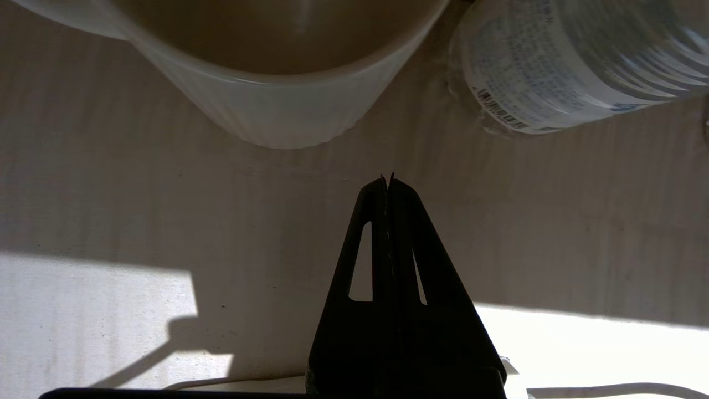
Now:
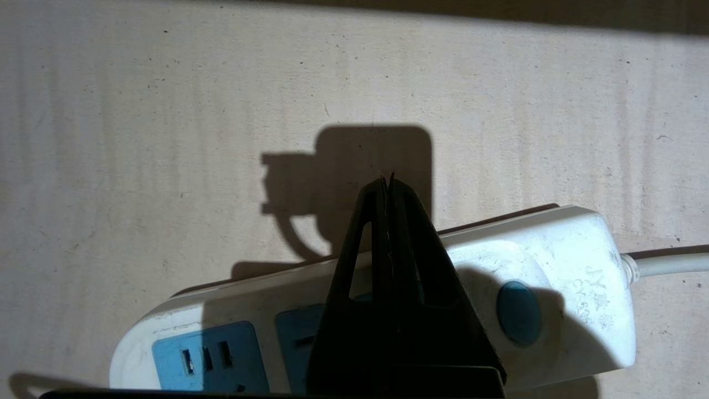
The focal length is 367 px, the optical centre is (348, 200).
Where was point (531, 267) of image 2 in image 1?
out of view
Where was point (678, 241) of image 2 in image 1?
out of view
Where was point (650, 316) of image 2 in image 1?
out of view
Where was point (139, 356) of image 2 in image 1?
out of view
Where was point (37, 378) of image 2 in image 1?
out of view
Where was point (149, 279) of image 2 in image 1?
out of view
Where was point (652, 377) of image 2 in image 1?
out of view
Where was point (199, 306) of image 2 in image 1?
out of view
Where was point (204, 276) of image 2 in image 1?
out of view
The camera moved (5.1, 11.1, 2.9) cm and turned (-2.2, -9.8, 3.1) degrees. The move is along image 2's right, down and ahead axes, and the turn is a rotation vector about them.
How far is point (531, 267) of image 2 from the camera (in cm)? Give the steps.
In image 1: out of view, so can't triangulate
Depth by eye ≈ 11.4 cm
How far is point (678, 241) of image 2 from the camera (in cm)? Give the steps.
In image 1: out of view, so can't triangulate
Depth by eye ≈ 14.4 cm
